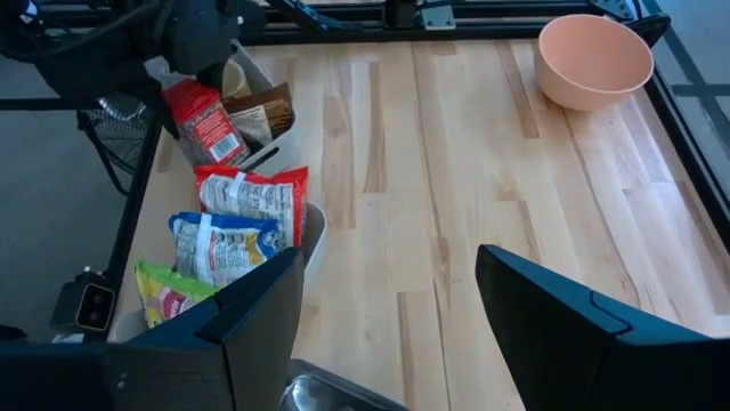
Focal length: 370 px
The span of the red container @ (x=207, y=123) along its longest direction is 87 mm.
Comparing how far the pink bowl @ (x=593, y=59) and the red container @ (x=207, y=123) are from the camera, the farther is the pink bowl.
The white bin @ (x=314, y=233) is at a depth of 400 mm.
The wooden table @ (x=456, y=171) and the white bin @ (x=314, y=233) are 215 mm apart.
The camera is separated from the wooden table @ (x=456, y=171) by 498 mm.
